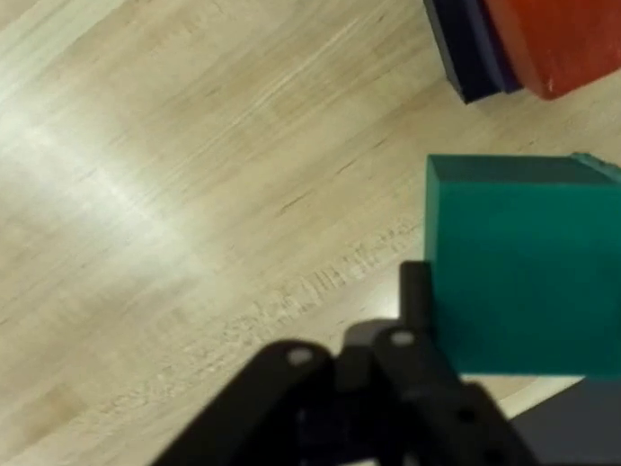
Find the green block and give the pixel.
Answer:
(533,259)

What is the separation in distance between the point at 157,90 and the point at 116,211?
0.08 metres

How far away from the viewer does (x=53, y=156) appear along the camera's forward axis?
0.41 m

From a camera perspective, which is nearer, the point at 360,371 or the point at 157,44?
the point at 360,371

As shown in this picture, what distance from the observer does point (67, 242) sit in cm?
43.2

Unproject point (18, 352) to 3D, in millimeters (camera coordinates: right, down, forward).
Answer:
(-189, 78, 464)

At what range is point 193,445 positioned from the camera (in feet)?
0.32

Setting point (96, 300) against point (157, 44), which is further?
point (96, 300)

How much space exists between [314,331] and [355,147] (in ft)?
0.42

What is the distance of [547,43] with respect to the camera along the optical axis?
19.8 centimetres

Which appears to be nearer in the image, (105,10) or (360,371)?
(360,371)

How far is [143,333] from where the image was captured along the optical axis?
45.2 cm

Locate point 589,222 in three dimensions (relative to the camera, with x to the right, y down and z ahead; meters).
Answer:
(0.060, -0.002, 0.134)

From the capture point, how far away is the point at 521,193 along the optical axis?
135 mm

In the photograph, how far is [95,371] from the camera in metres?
0.47

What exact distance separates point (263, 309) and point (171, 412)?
105mm

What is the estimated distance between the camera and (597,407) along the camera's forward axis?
1.440 feet

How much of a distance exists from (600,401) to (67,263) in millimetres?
364
